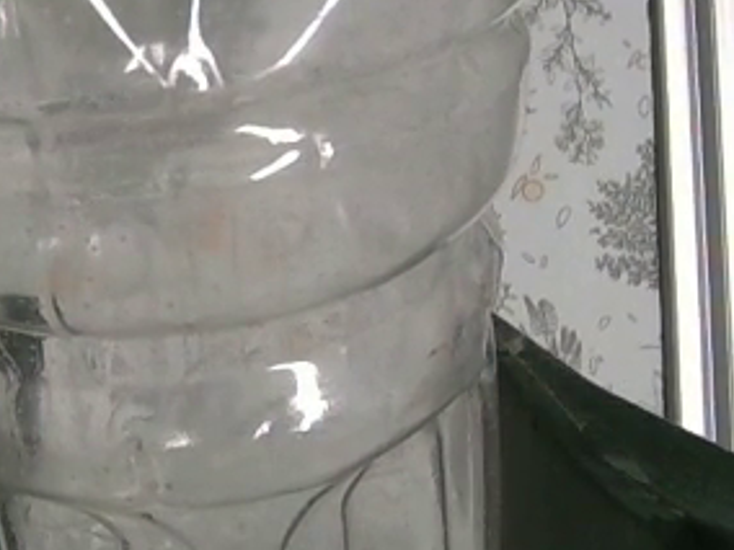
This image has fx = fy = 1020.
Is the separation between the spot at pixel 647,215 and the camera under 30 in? Yes.
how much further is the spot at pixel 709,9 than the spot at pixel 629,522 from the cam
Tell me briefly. 12.1 in.
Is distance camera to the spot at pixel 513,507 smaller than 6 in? Yes.
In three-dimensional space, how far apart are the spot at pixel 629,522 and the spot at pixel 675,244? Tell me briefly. About 12.4 in, straight-line.
